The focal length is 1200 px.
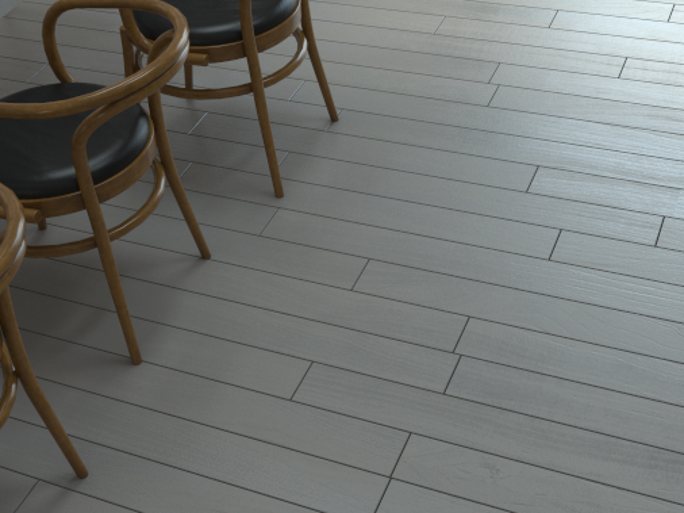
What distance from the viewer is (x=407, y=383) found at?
2.69 metres

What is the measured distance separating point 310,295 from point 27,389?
83 centimetres

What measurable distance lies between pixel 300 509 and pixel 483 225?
3.34 ft

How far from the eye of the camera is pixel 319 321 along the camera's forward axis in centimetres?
287

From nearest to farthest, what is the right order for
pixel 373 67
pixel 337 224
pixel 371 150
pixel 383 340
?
pixel 383 340 < pixel 337 224 < pixel 371 150 < pixel 373 67

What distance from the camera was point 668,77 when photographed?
366cm

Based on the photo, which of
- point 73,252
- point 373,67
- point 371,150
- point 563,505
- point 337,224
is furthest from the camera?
point 373,67

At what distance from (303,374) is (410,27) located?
5.48ft

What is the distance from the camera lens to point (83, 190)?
2522 mm

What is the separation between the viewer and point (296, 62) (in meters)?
3.22

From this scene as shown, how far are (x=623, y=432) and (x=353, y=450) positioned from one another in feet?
1.82

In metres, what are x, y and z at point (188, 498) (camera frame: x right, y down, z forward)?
(-0.31, 0.49, 2.46)

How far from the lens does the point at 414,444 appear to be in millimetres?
2554

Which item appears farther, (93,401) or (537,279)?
(537,279)

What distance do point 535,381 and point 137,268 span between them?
1.04 metres

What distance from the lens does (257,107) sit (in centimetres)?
315

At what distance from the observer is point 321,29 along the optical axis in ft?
13.3

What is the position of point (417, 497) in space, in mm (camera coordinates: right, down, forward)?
(146, 477, 2444)

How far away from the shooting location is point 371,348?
2788 mm

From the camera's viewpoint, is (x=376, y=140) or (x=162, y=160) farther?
(x=376, y=140)

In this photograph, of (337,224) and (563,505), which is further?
(337,224)

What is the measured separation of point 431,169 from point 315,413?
3.17 ft

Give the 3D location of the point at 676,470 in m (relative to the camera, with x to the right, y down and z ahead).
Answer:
(0.66, 0.42, 2.48)
